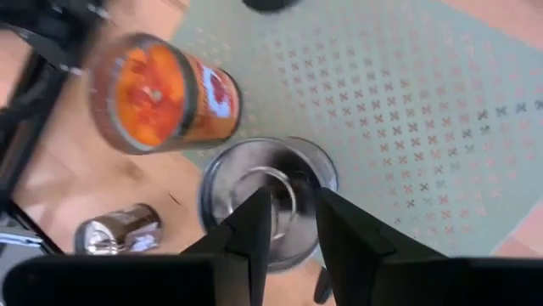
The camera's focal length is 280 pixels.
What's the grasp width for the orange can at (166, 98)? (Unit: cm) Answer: 6.7
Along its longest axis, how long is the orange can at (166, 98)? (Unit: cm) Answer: 10.7
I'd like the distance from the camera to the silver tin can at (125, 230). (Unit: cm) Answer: 36.5
